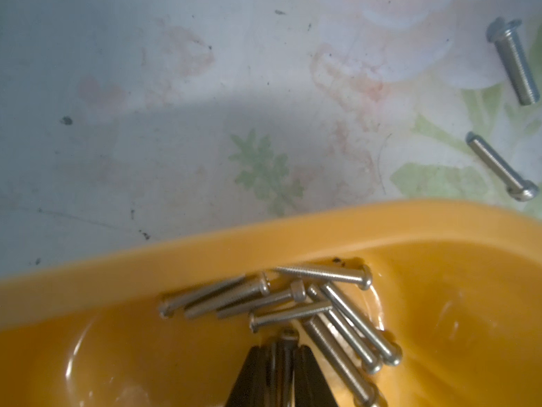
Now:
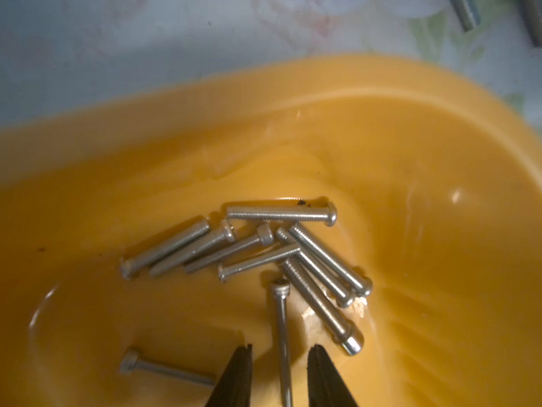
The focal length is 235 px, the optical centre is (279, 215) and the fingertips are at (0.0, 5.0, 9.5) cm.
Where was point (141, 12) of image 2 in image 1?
[208, 70]
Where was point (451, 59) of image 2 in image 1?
[504, 131]
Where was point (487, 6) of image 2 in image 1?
out of view
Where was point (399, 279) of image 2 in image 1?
[429, 354]
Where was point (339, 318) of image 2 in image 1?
[362, 382]
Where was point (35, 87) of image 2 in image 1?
[106, 130]
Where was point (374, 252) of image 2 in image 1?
[406, 320]
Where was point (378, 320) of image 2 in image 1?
[403, 389]
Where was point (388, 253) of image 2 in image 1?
[420, 326]
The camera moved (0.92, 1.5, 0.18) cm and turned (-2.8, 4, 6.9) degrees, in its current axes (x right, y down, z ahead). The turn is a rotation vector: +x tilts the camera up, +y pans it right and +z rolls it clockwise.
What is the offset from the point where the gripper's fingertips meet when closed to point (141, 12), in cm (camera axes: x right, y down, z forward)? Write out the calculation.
Match in image 1: (208, 70)
Lens distortion: small
Corrected for the turn = (208, 70) rotated by (2.8, -4, -6.9) degrees = (168, 61)
Parallax in y = 61 - 12 = 49 px
Pixels from centre = 61 - 215 = -154 px
Depth = (focal length * move down - pixels from centre * move ahead) / parallax = (235 * 1.5 - (-154) * 0.18) / 49 = (352.5 - (-27.72)) / 49 = 380.22 / 49 = 7.8 cm
Right of the camera: about -4.5 cm
Down from the camera: about -6.3 cm
Offset = (right, down, depth) - fingertips = (-4.5, -6.3, 7.8) - (0.0, 5.0, 9.5) = (-4.5, -11.3, -1.7) cm
Between the fingers? no
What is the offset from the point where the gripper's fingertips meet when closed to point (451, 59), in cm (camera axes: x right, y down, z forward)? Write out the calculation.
Match in image 1: (504, 131)
Lens distortion: small, but non-square pixels can throw off triangulation
Depth: about 10.7 cm
Right of the camera: about 7.9 cm
Down from the camera: about -6.7 cm
Offset = (right, down, depth) - fingertips = (7.9, -6.7, 10.7) - (0.0, 5.0, 9.5) = (7.9, -11.7, 1.2) cm
Between the fingers? no
